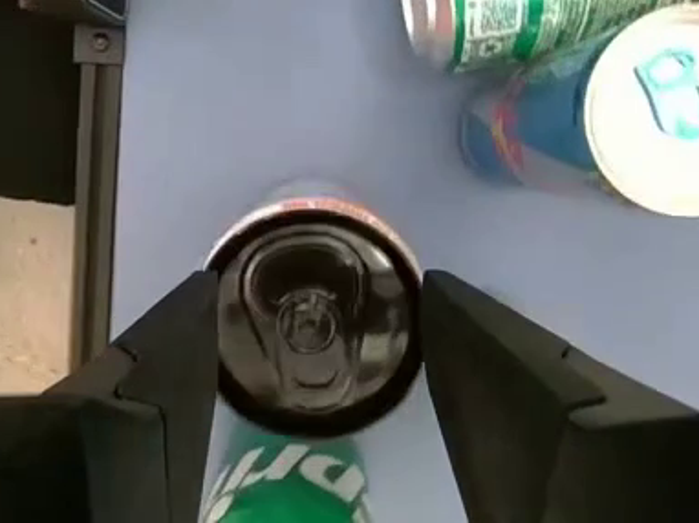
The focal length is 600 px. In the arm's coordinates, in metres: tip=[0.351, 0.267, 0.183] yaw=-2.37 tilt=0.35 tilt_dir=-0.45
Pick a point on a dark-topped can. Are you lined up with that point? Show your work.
Dark-topped can: pixel (306, 319)
Where the gripper would land: (324, 284)
Error right in the picture ≈ -0.004 m
Error up in the picture ≈ -0.007 m
Picture right, in the arm's axes = (cos(yaw), sin(yaw)) = (cos(-2.37), sin(-2.37)) = (-0.717, -0.697)
Picture up, in the arm's axes = (-sin(yaw), cos(yaw)) = (0.697, -0.717)
Move = error right × picture right + error up × picture up = -0.004 × (-0.717, -0.697) + (-0.007) × (0.697, -0.717) = (-0.002, 0.008) m
Goal = tip + move = (0.351, 0.267) + (-0.002, 0.008) = (0.349, 0.275) m
Length of the move = √((-0.002)² + 0.008²) = 0.008 m
Lined up (within 0.02 m)? 0.008 < 0.02, so yes
